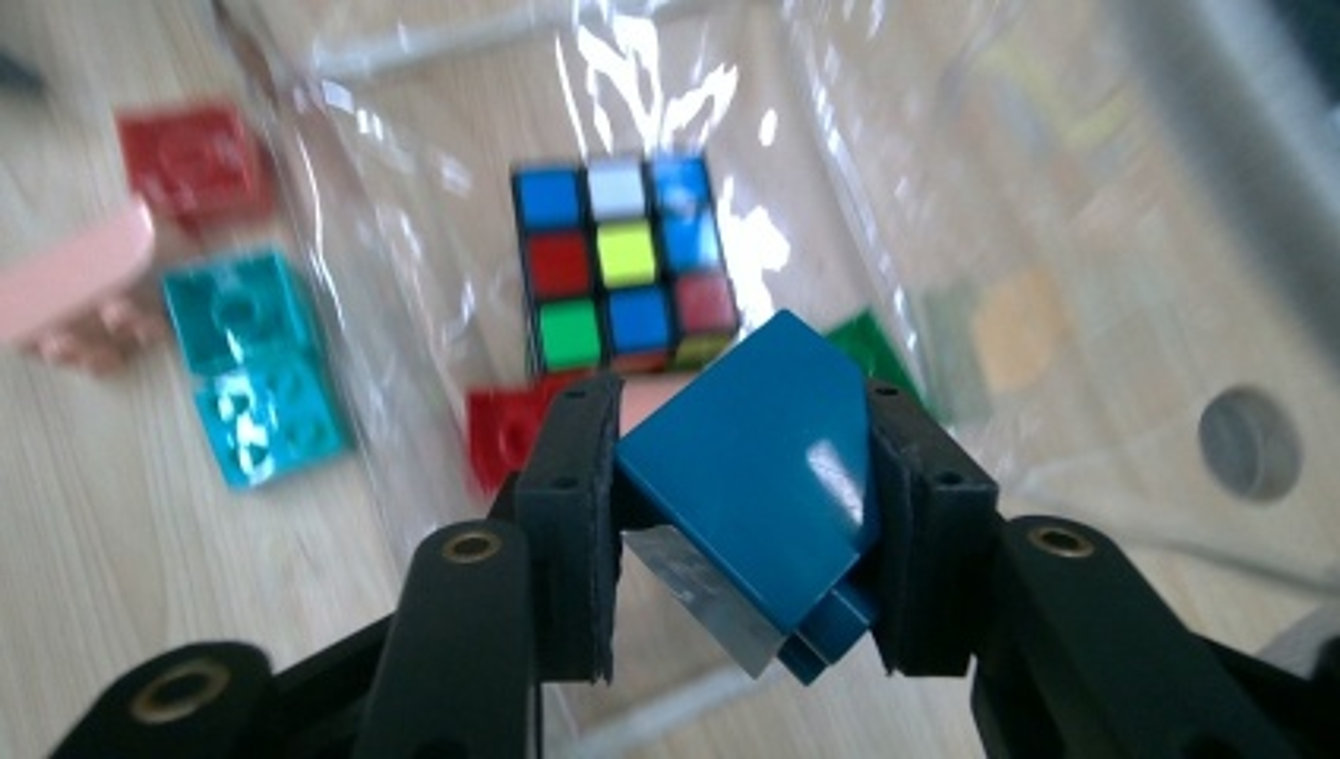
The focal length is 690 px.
Question: If a flash went off at the camera, which object would its light reach last, the green brick located at (867, 339) or the blue sloped brick located at (744, 482)?
Answer: The green brick

Question: If the image were displayed upside down on a monitor, which of the green brick located at (867, 339) or the blue sloped brick located at (744, 482) would a viewer see further up the screen?
Answer: The blue sloped brick

Question: In standard pixel coordinates, does the blue sloped brick located at (744, 482) have a larger x-coordinate than the red brick located at (504, 431)?
Answer: Yes

Question: If the image is rotated 180 degrees, which side of the red brick located at (504, 431) does the blue sloped brick located at (744, 482) end up on: left or right?
Answer: Left

